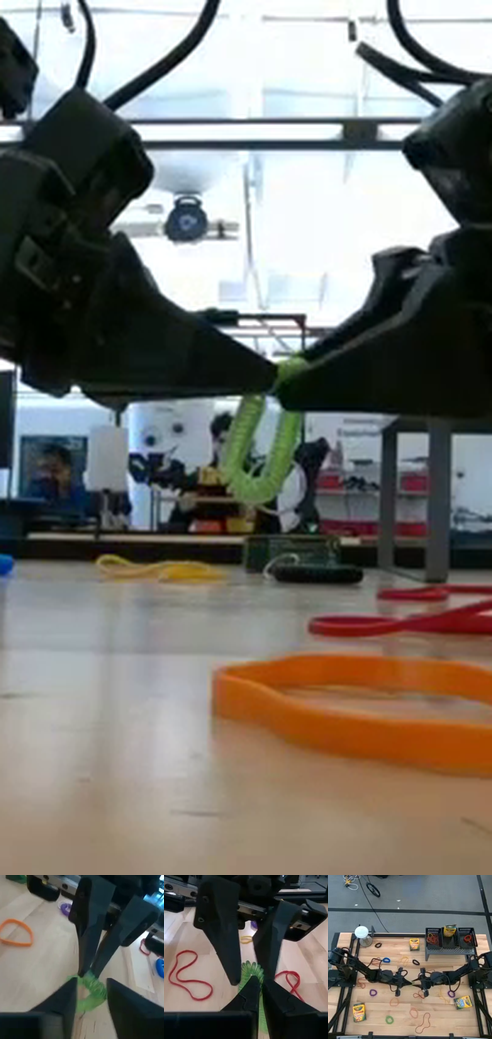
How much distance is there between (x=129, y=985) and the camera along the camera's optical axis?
0.847ft

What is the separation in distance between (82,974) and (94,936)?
3.0 cm

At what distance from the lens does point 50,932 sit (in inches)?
10.91

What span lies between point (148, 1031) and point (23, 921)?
0.883ft

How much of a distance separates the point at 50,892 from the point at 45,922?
128 mm

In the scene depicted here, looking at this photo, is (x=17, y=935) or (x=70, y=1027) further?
(x=17, y=935)

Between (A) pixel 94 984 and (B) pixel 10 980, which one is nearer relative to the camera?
(A) pixel 94 984

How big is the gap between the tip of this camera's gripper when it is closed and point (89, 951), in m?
0.02

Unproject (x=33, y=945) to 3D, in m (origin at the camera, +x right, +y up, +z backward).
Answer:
(-0.077, 0.019, -0.236)

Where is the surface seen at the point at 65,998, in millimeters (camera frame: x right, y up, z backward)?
(-8, -20, -71)

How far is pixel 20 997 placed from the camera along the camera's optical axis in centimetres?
17.0

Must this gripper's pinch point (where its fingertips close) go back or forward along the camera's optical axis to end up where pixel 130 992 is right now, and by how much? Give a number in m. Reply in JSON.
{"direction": "back", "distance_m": 0.029}

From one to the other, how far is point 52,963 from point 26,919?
0.362 ft

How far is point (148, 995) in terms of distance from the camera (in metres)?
0.26

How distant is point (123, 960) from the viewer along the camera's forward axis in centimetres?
30.4

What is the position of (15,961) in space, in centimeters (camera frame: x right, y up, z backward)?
(-9.2, -0.7, -20.1)

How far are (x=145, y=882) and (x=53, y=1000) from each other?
0.14m

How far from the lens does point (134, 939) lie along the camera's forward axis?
0.497ft

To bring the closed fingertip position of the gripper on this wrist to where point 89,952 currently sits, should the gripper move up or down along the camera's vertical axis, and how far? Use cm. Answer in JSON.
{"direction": "up", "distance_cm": 2.3}

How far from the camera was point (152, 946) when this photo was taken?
179 millimetres

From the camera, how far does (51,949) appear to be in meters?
0.25

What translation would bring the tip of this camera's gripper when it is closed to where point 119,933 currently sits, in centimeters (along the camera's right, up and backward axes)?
(2.1, 3.9, -1.1)

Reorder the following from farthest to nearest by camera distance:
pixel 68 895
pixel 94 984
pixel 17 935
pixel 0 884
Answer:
pixel 0 884, pixel 17 935, pixel 68 895, pixel 94 984

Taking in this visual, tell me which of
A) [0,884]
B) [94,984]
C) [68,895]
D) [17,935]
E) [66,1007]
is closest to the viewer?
[66,1007]

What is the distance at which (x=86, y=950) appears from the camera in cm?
10.9

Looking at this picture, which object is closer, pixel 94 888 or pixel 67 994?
pixel 67 994

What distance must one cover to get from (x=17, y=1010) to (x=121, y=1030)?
12.3 centimetres
